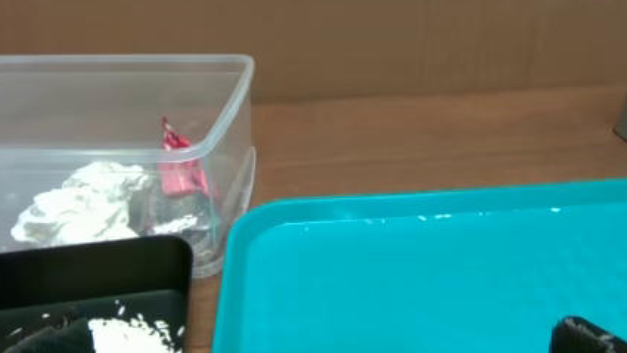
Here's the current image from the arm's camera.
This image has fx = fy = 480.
<question>From where this photo was taken, how far away is the spot at <446, 352>? Reply in plain English.</question>
<answer>I'd say 11.3 in.</answer>
<question>Give me the depth of the spot at <517, 287>. Reply in plain English.</question>
<answer>Maybe 12.9 in.</answer>
<question>The spot at <157, 242> or the spot at <283, 31>: which one is nearer the camera? Reply in plain English.</question>
<answer>Looks like the spot at <157, 242>.</answer>
<question>Could you work out the distance between the spot at <157, 242> and the spot at <132, 238>? Reply in plain English.</question>
<answer>Roughly 0.7 in.</answer>
